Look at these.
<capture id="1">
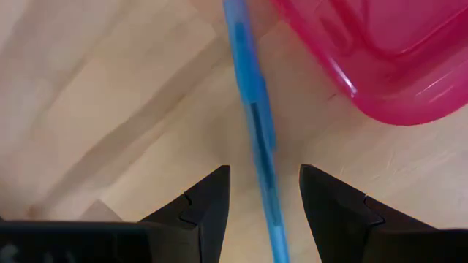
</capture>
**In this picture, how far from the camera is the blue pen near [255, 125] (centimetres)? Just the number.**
10.7

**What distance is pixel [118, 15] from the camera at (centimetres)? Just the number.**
10.0

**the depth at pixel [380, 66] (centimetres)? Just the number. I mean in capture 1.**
9.8

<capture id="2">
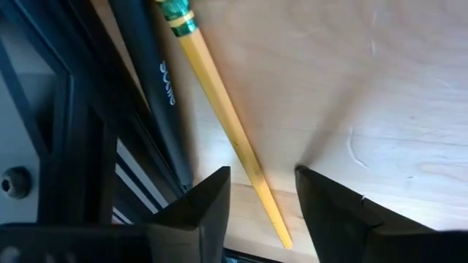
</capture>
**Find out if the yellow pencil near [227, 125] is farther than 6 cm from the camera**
yes

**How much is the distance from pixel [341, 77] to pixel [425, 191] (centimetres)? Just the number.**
6.0

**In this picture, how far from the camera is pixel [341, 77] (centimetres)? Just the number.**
6.8

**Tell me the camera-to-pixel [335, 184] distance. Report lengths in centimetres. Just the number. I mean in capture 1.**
8.0

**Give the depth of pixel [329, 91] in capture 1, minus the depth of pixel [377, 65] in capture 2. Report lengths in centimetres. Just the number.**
4.2

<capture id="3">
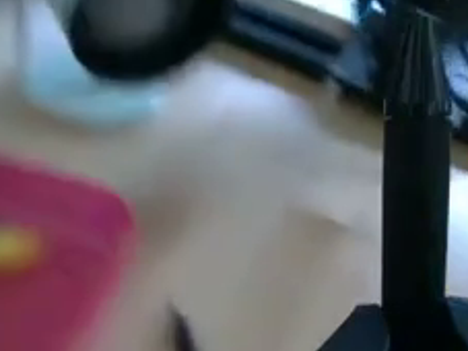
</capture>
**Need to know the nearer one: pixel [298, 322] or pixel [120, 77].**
pixel [298, 322]

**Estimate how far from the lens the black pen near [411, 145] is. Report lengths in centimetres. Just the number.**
9.3

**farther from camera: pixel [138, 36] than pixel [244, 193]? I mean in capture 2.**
no

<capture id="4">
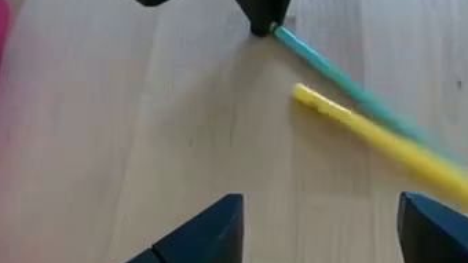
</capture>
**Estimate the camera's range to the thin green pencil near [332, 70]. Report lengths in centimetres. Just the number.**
28.6

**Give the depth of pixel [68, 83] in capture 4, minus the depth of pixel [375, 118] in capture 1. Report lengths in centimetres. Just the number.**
18.5

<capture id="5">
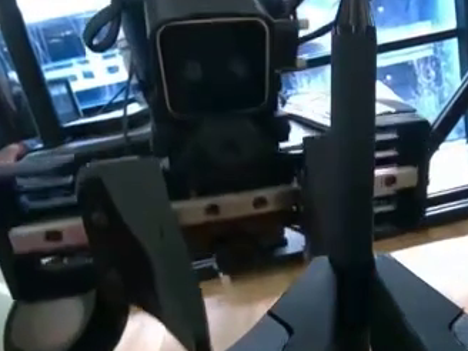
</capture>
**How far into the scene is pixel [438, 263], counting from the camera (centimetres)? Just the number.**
48.3

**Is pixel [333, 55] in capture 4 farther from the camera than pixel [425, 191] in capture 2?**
yes

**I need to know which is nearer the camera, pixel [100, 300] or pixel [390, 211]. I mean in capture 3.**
pixel [390, 211]

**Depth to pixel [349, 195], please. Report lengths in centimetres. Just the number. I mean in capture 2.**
7.1

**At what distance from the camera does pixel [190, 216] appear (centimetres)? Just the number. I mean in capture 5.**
19.6

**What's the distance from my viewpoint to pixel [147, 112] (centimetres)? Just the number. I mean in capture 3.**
53.0

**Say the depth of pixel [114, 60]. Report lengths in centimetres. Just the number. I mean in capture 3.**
45.7

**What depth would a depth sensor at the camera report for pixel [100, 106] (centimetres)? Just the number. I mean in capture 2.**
8.3

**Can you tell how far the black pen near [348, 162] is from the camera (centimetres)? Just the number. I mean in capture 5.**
9.2

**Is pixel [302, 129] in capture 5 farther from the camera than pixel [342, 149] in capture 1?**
yes

